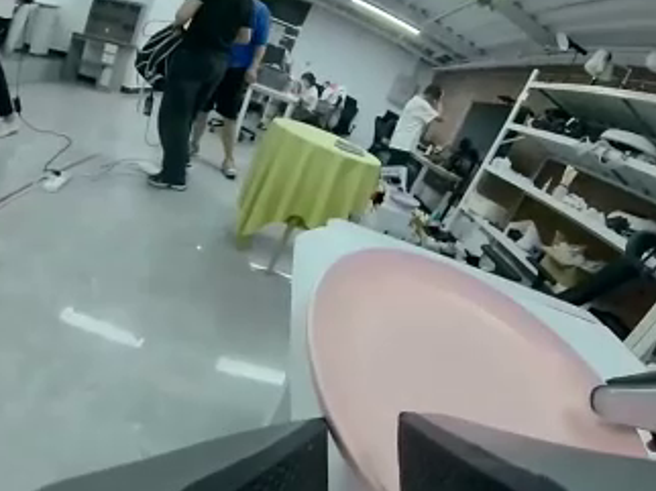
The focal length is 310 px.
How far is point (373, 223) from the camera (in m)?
2.18
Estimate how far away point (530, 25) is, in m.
2.86
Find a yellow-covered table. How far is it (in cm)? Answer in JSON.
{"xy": [306, 178], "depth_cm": 133.4}
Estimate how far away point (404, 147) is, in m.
3.38
